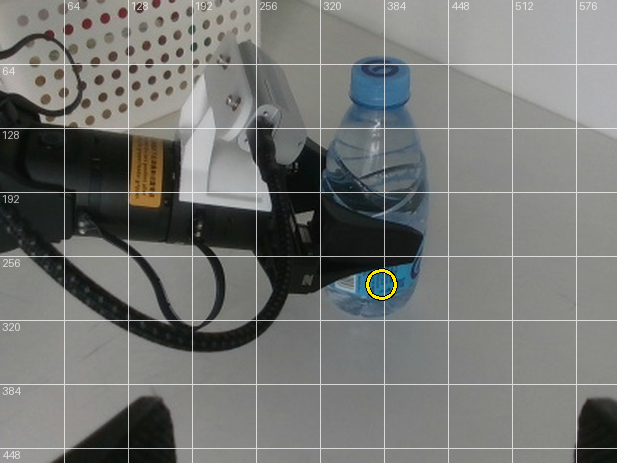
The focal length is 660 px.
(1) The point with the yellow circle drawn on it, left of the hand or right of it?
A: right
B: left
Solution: A
